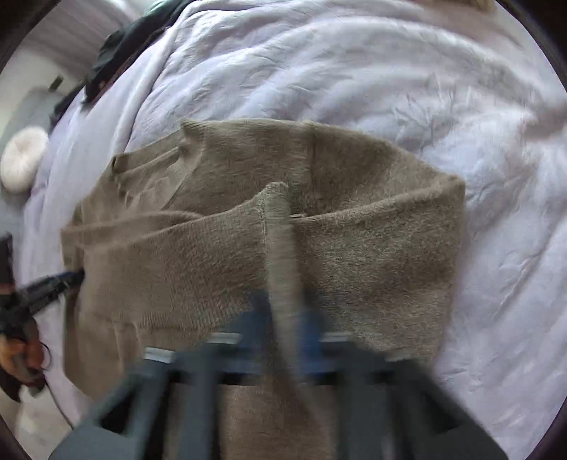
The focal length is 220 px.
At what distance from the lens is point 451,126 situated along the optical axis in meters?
0.081

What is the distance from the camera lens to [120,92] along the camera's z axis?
0.730ft

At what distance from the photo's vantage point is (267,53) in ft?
0.375

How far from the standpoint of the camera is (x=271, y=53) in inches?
4.46

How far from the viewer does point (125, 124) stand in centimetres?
18.7
